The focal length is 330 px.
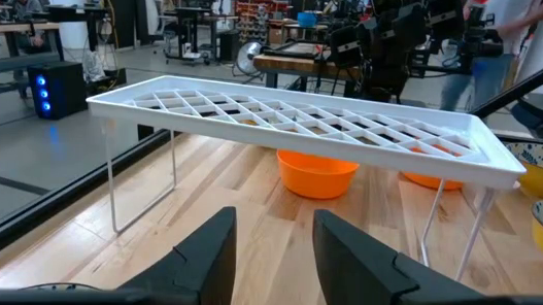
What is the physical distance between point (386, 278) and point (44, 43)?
4.05 metres

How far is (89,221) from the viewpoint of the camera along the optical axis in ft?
1.25

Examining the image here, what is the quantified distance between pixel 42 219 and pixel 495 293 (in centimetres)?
49.3

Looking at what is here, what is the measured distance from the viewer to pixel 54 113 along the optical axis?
302.7cm

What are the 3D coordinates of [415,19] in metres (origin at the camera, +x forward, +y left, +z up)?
(0.497, -0.205, 0.190)

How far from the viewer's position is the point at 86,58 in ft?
11.54

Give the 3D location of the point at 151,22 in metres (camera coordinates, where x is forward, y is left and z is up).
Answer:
(4.229, 1.530, 1.660)

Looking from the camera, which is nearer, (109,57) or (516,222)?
(516,222)

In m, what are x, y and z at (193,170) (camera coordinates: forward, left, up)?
(0.522, 0.125, -0.029)

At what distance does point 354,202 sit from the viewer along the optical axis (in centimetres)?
47.1

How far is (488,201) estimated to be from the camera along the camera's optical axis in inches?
9.33

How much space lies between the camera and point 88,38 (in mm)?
3489

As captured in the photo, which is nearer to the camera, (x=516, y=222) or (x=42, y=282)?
(x=42, y=282)

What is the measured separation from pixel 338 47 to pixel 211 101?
30.4cm

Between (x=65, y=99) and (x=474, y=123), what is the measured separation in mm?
3549

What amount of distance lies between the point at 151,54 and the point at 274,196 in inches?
173.68

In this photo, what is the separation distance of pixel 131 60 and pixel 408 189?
4.13 m

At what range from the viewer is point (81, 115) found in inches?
127.69

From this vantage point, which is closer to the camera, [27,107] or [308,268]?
[308,268]

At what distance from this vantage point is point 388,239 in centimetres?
39.8

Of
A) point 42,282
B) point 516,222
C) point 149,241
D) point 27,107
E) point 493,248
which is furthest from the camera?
point 27,107

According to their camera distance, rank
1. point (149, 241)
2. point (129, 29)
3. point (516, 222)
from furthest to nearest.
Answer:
point (129, 29)
point (516, 222)
point (149, 241)

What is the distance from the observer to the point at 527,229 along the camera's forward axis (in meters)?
0.44
